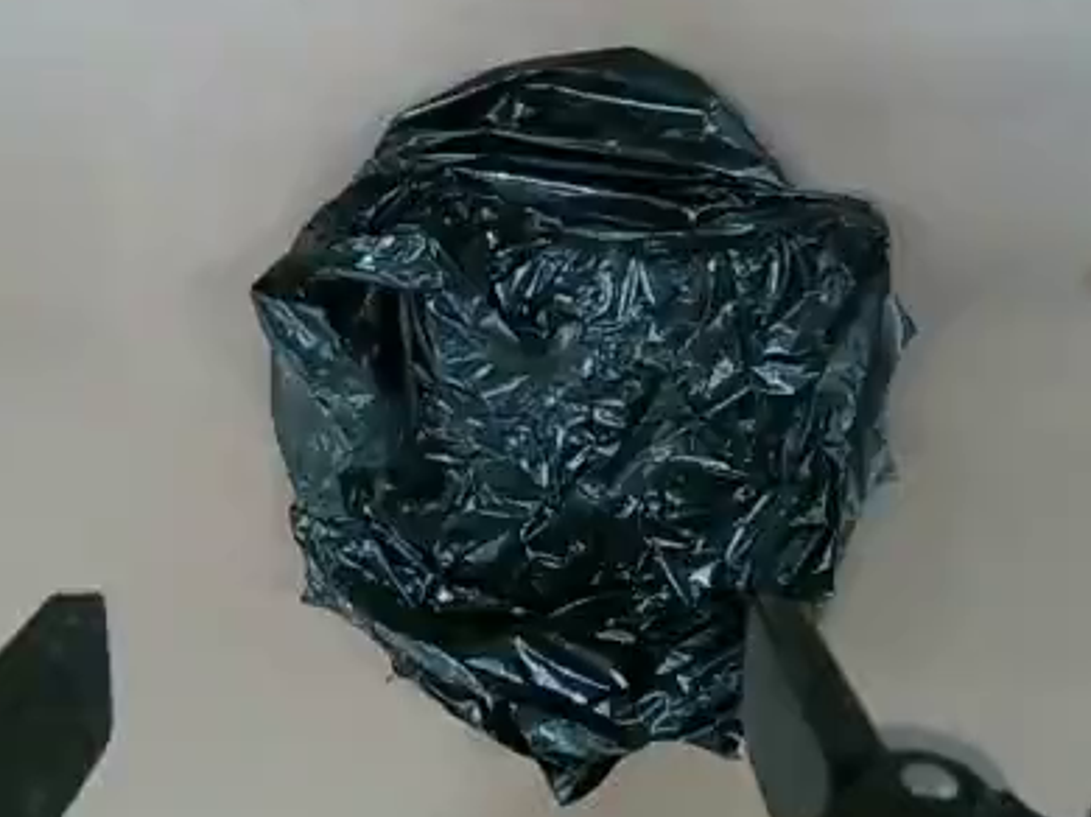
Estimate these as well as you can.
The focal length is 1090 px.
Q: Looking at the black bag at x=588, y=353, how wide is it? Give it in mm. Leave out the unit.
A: 330
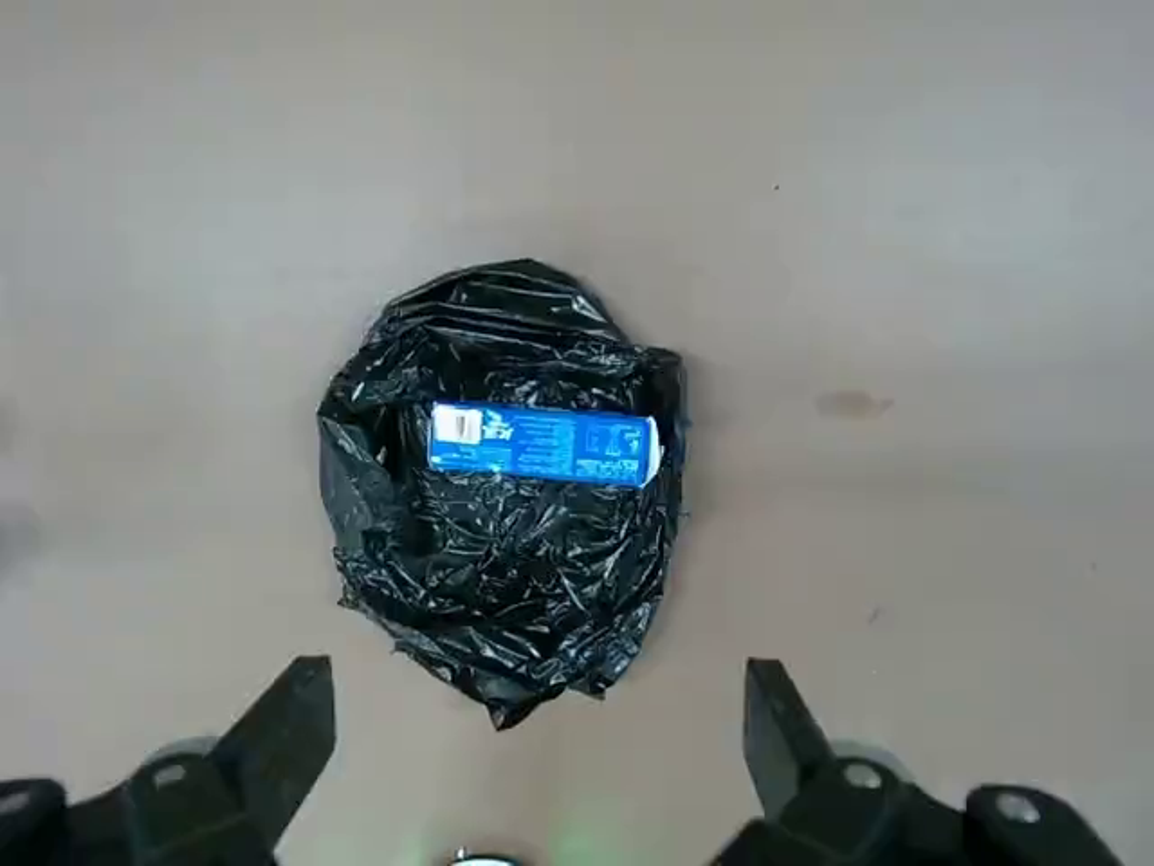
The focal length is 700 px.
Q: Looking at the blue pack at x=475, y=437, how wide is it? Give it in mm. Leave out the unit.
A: 54
